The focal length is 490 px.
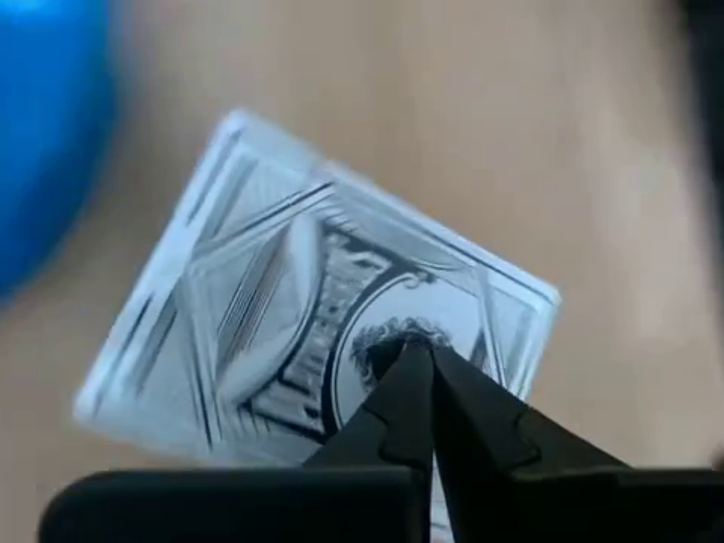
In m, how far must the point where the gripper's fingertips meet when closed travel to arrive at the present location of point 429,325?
0.012

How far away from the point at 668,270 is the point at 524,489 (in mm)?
126

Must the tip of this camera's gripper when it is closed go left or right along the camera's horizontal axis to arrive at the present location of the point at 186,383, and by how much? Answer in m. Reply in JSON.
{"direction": "left", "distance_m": 0.050}

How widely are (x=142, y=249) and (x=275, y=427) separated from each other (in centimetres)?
4.7

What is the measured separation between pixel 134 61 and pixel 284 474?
0.321 ft

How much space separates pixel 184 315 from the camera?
10.1 cm

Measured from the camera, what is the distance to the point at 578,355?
135mm

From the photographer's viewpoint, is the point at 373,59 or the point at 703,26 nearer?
the point at 373,59

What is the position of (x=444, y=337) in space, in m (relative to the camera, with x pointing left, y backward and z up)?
(-0.020, -0.120, -0.016)

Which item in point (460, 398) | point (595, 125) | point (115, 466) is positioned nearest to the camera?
point (460, 398)

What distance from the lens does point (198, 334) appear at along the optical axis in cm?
10.2

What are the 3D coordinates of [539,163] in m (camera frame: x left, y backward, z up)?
(-0.049, -0.134, 0.030)

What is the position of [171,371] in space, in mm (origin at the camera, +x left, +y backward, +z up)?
(39, -100, -20)

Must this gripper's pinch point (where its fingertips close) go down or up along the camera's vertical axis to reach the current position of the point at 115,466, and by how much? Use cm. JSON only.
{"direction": "down", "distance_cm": 1.9}

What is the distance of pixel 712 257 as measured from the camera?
154 mm

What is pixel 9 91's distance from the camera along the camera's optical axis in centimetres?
7.5

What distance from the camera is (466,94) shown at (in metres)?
0.127

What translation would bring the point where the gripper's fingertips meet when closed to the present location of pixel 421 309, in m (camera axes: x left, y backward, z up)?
(-0.001, -0.009, 0.011)

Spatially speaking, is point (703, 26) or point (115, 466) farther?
point (703, 26)

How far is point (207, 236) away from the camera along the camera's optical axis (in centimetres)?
10.3

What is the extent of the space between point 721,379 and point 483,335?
0.306 feet

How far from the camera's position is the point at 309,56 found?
11.4 cm

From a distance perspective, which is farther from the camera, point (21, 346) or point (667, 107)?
point (667, 107)

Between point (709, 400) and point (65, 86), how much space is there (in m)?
0.189

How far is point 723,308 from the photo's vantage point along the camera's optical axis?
0.507 feet

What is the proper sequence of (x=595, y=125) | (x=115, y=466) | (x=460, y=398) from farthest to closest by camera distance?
1. (x=595, y=125)
2. (x=115, y=466)
3. (x=460, y=398)

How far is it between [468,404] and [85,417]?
0.075 m
